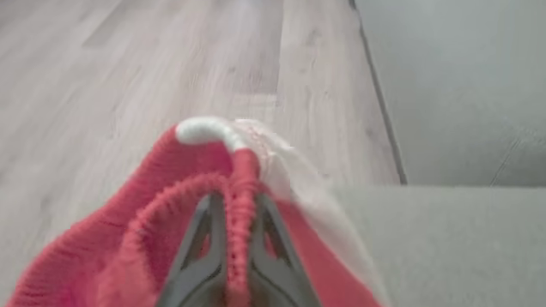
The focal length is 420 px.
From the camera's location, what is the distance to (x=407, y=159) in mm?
776

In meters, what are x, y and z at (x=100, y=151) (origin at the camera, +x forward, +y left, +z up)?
(1.042, 0.442, 0.006)

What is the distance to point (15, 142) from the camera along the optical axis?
3.505ft

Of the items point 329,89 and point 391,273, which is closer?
point 391,273

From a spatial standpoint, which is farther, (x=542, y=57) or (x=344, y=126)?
(x=344, y=126)

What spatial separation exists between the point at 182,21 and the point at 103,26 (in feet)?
1.04

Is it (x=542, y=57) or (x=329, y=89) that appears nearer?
(x=542, y=57)

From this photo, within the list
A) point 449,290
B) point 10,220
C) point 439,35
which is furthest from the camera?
point 10,220

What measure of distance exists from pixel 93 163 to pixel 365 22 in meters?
0.85

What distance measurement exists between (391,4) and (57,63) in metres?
1.09

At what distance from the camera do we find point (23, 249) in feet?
2.62

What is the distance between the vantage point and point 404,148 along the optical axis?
0.80 meters

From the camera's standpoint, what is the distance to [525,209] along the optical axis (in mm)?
379

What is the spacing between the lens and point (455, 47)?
691mm

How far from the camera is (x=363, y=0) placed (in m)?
1.31

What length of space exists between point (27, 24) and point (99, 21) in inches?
12.26

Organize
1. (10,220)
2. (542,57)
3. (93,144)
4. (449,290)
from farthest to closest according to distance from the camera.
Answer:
(93,144), (10,220), (542,57), (449,290)

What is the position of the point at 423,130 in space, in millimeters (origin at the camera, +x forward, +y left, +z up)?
(707, -243, 36)

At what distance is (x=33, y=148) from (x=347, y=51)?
1.00m

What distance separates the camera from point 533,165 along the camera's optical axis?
526mm

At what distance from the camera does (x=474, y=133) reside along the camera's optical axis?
1.884ft

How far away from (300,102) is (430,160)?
22.56 inches

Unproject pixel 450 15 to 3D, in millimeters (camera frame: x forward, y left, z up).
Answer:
(765, -307, 241)
